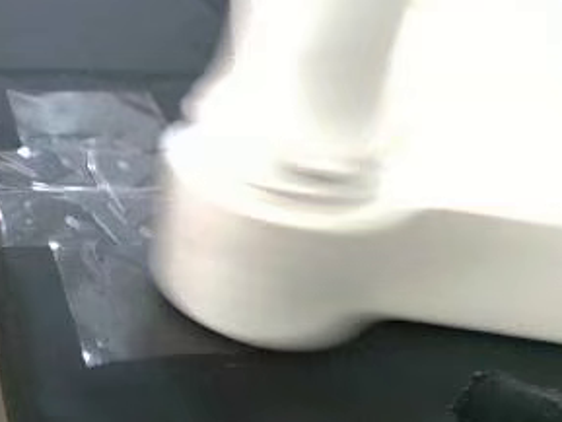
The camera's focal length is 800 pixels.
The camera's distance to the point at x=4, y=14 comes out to 15.5 inches.
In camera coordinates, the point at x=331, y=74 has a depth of 8.0 inches.
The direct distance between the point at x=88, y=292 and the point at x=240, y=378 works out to 2.0 inches.
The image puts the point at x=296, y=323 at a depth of 8.6 inches.
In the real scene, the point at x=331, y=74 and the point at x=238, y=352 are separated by 3.1 inches, point to point.
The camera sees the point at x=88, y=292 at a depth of 8.8 inches.
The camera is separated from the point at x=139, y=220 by 10.3 inches.
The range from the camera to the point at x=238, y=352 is 8.5 inches.
